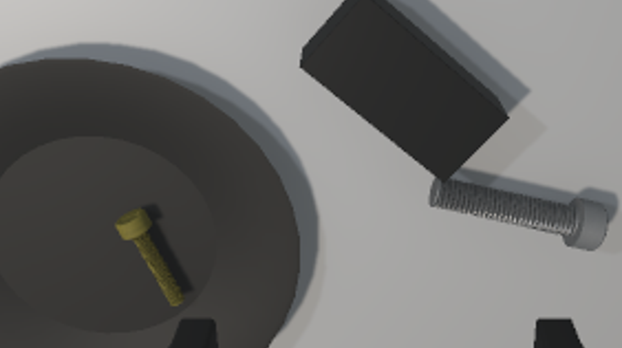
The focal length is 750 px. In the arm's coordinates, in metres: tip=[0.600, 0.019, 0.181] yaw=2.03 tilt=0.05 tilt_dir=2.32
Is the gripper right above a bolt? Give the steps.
Bolt: pixel (526, 210)
Spot straight below the gripper: (356, 57)
Offset right in the image ≈ 0.081 m
Offset up in the image ≈ -0.081 m
Image right, in the arm's axes = (cos(yaw), sin(yaw)) = (cos(2.03), sin(2.03)) = (-0.443, 0.896)
Image up, in the arm's axes = (-sin(yaw), cos(yaw)) = (-0.896, -0.443)
Move = offset right × image right + offset up × image up = 0.081 × (-0.443, 0.896) + (-0.081) × (-0.896, -0.443) = (0.037, 0.108) m
Target = tip + move = (0.600, 0.019) + (0.037, 0.108) = (0.637, 0.127) m
Distance to move = √(0.037² + 0.108²) = 0.114 m
Lined up (within 0.02 m)? 0.114 ≥ 0.02, so no
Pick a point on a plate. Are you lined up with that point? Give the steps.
Plate: pixel (49, 241)
Spot straight below the gripper: (356, 57)
Offset right in the image ≈ -0.153 m
Offset up in the image ≈ -0.100 m
Image right, in the arm's axes = (cos(yaw), sin(yaw)) = (cos(2.03), sin(2.03)) = (-0.443, 0.896)
Image up, in the arm's axes = (-sin(yaw), cos(yaw)) = (-0.896, -0.443)
Move = offset right × image right + offset up × image up = -0.153 × (-0.443, 0.896) + (-0.100) × (-0.896, -0.443) = (0.157, -0.093) m
Target = tip + move = (0.600, 0.019) + (0.157, -0.093) = (0.757, -0.074) m
Distance to move = √(0.157² + (-0.093)²) = 0.182 m
Lined up (within 0.02 m)? 0.182 ≥ 0.02, so no
